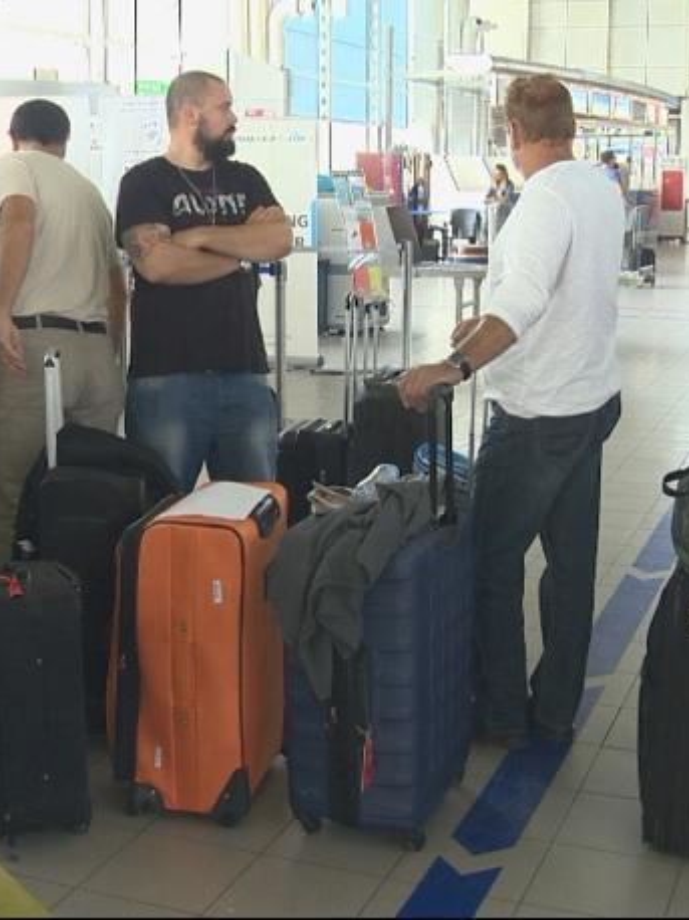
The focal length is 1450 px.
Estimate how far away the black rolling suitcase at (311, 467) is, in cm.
381.6
